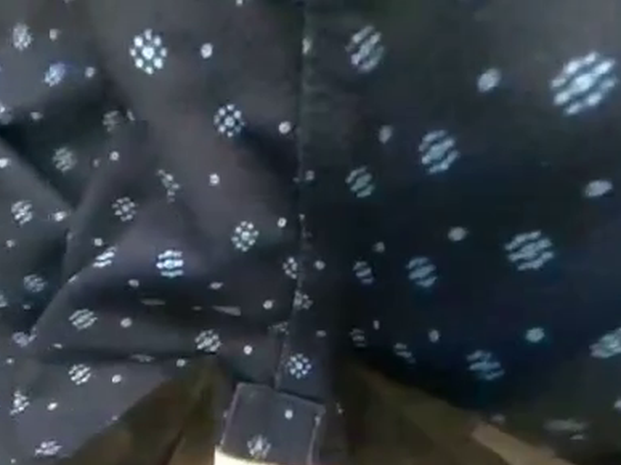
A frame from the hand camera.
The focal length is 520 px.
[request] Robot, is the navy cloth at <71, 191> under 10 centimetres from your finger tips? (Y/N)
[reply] Y.
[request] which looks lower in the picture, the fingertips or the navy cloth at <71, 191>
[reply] The fingertips.
